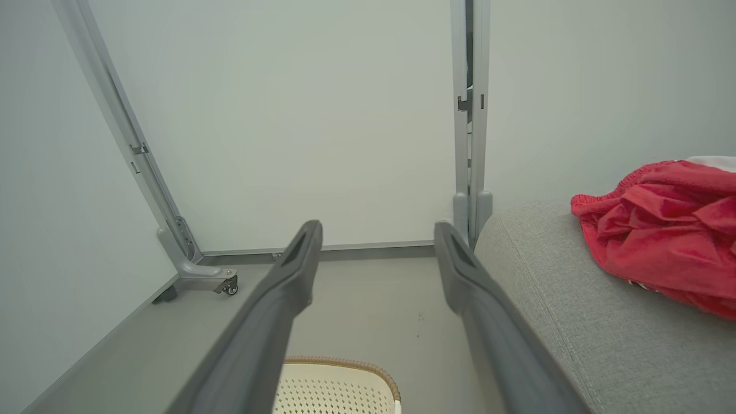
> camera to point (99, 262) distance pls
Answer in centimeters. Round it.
Roughly 71 cm
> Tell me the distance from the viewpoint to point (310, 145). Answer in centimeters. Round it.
Roughly 81 cm
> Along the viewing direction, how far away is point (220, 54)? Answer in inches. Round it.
Roughly 29 in
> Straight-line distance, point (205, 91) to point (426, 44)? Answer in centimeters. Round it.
Roughly 61 cm
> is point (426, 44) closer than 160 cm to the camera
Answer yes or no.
Yes
